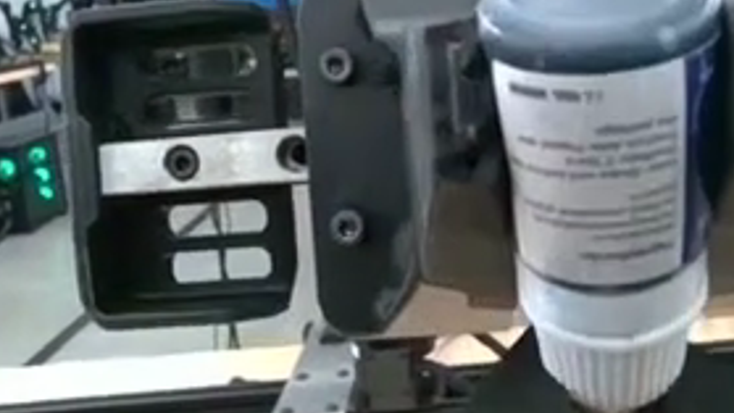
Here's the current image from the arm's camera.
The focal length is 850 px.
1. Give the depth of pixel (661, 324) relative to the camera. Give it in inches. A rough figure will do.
I'd say 3 inches.
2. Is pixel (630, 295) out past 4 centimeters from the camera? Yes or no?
Yes
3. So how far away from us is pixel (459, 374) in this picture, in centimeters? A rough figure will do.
Approximately 59 centimeters.
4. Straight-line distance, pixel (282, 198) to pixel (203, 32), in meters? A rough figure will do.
Looks like 0.03 meters.
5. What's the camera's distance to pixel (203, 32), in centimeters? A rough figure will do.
It's 16 centimeters away.
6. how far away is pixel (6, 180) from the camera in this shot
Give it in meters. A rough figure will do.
About 4.55 meters.
